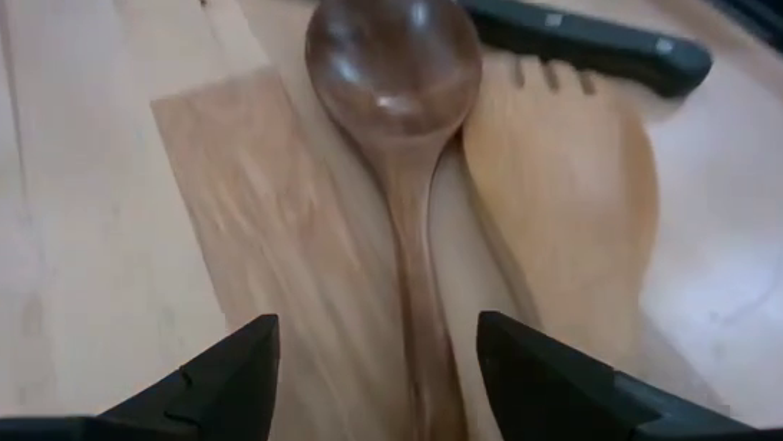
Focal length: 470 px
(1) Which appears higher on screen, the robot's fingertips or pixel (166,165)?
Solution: pixel (166,165)
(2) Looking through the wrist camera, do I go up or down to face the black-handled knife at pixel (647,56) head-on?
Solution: up
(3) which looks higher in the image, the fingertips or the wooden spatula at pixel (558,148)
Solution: the wooden spatula at pixel (558,148)
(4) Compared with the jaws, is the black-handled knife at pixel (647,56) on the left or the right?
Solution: right
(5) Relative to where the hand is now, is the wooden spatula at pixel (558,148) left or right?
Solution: right
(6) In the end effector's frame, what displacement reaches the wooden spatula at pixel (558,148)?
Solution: right by 0.060 m, up by 0.036 m and forward by 0.056 m
